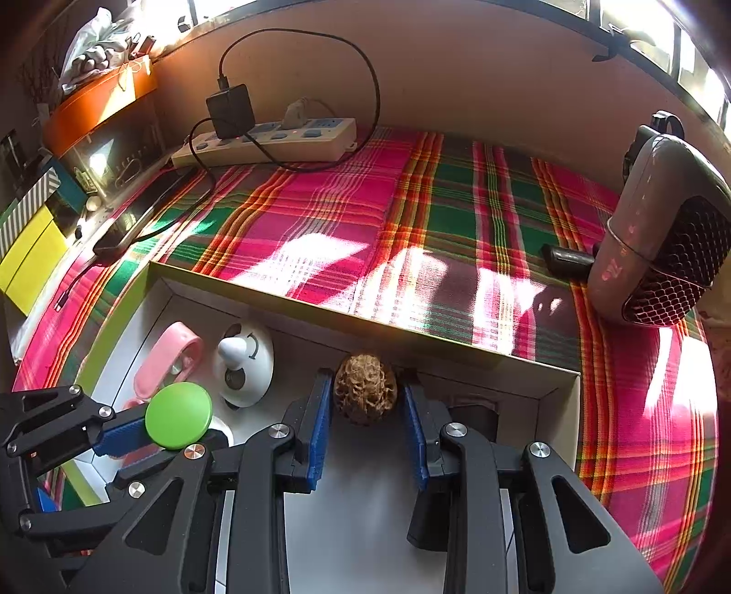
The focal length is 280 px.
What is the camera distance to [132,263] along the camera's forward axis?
0.642 ft

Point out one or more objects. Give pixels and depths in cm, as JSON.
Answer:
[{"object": "plaid cloth", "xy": [319, 255], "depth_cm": 17.9}, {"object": "box wall", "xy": [312, 329], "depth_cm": 12.7}]

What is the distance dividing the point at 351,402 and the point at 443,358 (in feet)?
0.14

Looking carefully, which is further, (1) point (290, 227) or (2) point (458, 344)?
(1) point (290, 227)

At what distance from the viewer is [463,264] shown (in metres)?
0.17

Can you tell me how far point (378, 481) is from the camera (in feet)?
0.34

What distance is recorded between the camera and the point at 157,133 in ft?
1.11

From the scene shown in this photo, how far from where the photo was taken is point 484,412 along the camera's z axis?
0.321 feet

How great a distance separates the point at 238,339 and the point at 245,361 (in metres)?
0.01

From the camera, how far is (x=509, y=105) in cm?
23.8

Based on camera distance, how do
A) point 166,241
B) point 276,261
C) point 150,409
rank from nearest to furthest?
point 150,409 → point 276,261 → point 166,241

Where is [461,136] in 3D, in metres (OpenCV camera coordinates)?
(0.124, -0.216, 0.294)

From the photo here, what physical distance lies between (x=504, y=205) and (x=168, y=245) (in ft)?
0.97

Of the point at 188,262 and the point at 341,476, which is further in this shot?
the point at 188,262

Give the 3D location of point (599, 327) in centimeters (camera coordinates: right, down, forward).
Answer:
(15.7, 1.4, 13.8)

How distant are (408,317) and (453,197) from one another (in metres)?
0.13

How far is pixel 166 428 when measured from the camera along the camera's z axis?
88mm

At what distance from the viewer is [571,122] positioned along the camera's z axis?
8.45 inches
